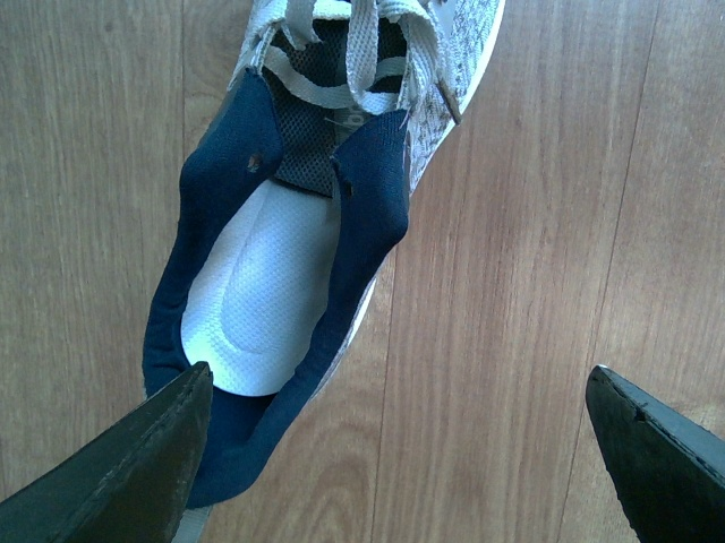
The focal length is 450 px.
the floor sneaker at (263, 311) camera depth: 17.0 cm
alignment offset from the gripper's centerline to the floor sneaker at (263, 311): 4.6 cm to the left, 2.7 cm down
